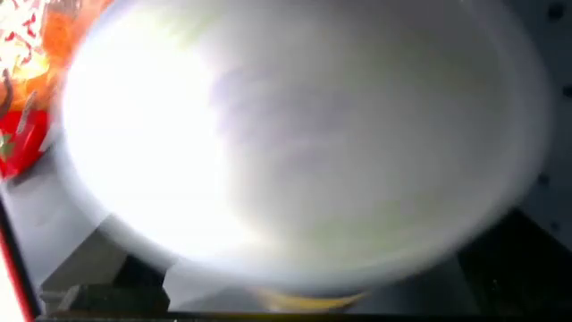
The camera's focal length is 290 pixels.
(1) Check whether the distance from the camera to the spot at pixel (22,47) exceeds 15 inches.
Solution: No
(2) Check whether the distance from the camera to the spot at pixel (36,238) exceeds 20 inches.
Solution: No
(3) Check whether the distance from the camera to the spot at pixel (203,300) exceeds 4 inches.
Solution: Yes
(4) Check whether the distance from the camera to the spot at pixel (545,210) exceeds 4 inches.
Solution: Yes
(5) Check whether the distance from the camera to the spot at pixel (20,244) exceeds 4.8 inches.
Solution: Yes
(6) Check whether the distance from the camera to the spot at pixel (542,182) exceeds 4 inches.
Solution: Yes
